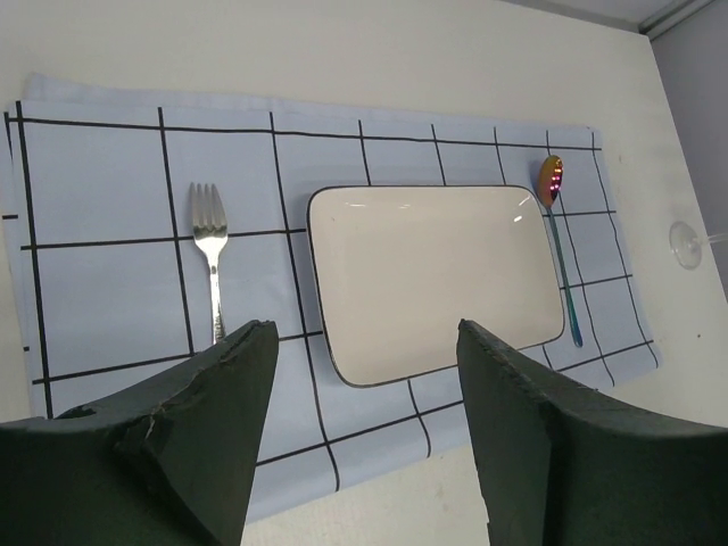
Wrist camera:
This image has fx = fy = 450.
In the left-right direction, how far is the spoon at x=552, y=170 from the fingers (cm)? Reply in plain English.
To be in line with the spoon at x=552, y=170, the fingertips should slide 19.7 centimetres right.
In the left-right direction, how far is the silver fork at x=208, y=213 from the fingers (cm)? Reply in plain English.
To be in line with the silver fork at x=208, y=213, the fingertips should slide 11.5 centimetres left.
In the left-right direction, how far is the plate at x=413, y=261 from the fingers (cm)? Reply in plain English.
To be in line with the plate at x=413, y=261, the fingertips should slide 4.0 centimetres right.
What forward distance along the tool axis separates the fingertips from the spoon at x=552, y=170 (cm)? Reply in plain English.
Depth-wise, along the approach, the spoon at x=552, y=170 lies in front of the fingers by 31.5 centimetres.
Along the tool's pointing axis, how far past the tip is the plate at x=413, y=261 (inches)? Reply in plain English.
Projected onto the approach axis, the distance from the fingertips to the plate at x=413, y=261 comes to 7.1 inches.
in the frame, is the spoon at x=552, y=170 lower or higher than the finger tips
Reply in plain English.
The spoon at x=552, y=170 is higher in the frame.
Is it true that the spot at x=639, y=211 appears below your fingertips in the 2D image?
No.
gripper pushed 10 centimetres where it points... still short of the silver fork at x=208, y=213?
yes
